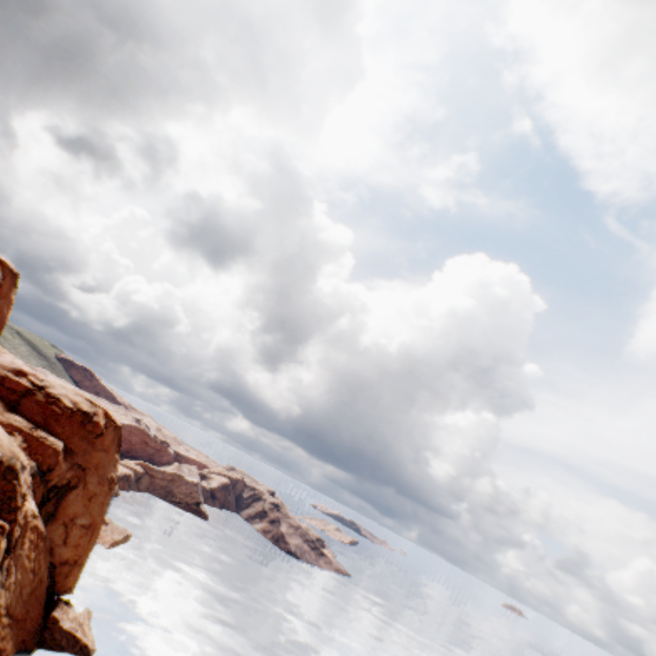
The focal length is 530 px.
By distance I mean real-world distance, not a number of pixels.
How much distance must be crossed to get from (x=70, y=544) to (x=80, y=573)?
594cm

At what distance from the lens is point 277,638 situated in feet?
241

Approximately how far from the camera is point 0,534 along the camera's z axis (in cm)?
3338

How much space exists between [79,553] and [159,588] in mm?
19517

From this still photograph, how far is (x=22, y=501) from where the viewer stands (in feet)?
122

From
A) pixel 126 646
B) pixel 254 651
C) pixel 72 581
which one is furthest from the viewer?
pixel 254 651

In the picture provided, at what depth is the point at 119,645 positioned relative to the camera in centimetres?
4838

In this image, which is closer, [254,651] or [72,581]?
[72,581]

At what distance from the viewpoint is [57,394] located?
2076 inches

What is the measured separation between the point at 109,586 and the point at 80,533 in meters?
12.4

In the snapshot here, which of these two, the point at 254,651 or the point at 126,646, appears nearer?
the point at 126,646

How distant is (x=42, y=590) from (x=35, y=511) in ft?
23.8

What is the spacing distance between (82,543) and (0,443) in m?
22.4

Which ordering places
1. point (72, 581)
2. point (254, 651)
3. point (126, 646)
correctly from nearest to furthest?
point (126, 646) < point (72, 581) < point (254, 651)

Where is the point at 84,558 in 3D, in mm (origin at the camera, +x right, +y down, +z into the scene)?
(-26854, 25483, 53700)

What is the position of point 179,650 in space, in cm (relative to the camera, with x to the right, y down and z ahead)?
(-1642, 3565, 5411)

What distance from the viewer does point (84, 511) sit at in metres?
52.8

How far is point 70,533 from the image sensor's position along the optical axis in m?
50.9

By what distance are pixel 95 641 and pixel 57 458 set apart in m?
18.2

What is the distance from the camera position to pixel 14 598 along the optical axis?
129 ft

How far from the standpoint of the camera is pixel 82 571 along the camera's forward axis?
59.9 meters

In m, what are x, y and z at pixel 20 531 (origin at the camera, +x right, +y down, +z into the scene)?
(-25.27, 16.83, 39.70)
